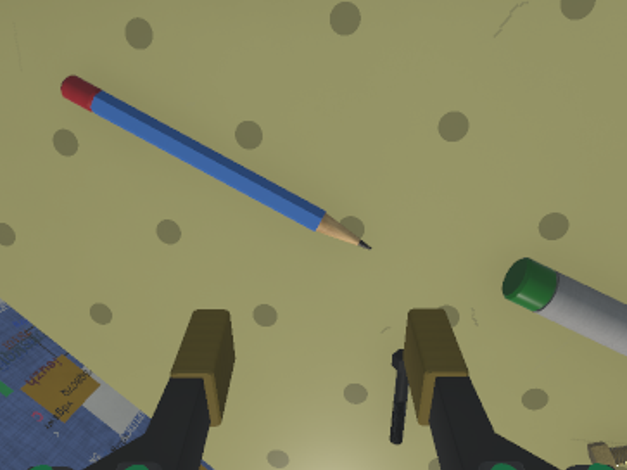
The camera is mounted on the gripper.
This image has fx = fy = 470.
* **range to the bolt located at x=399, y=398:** 0.166 meters.
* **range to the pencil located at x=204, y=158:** 0.148 meters.
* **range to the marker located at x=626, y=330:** 0.140 meters.
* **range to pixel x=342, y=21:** 0.139 meters.
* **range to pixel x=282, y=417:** 0.182 meters.
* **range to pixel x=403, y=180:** 0.150 meters.
